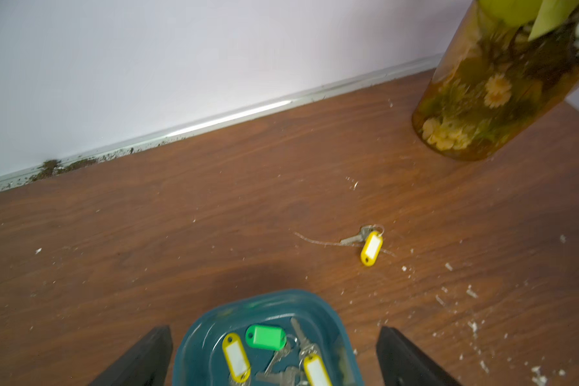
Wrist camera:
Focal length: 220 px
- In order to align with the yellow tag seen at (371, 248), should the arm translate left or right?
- right
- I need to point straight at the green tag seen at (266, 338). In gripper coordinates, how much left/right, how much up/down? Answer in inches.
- left 0.2 in, then down 6.1 in
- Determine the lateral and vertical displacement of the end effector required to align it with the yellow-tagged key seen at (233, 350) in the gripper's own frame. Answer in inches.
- left 1.6 in, then down 6.1 in
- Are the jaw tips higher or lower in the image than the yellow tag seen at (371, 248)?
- lower
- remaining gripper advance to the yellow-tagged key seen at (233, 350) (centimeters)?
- 8.4 cm
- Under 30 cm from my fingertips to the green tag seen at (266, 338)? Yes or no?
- yes
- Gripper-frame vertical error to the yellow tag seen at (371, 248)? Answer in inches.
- down 3.7 in
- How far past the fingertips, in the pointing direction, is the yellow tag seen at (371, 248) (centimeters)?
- 17.2 cm
